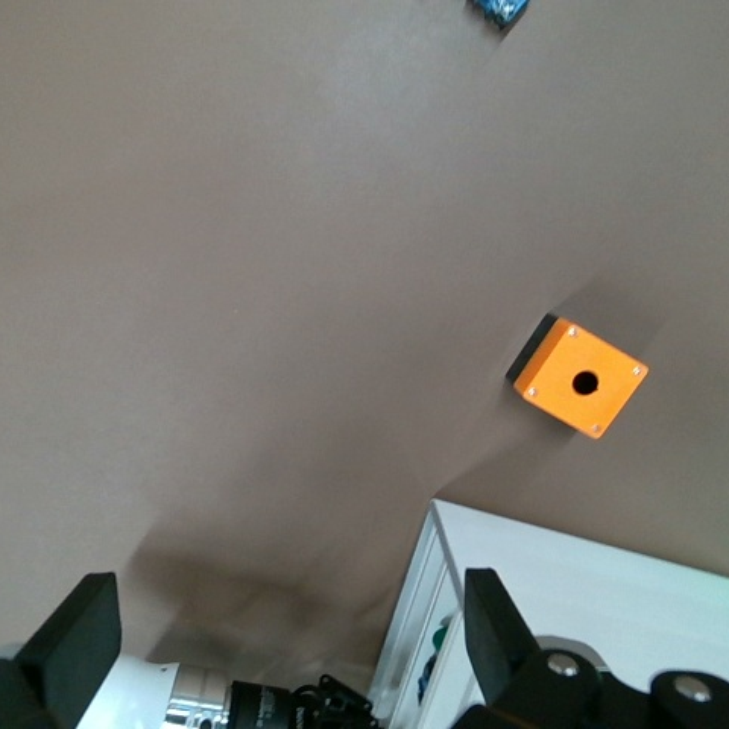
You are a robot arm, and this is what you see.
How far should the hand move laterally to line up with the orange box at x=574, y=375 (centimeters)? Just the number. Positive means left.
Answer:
-21.8
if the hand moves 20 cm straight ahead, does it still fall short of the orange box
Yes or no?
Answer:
yes
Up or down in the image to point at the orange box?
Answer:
up
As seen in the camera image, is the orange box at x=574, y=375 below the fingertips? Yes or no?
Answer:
no
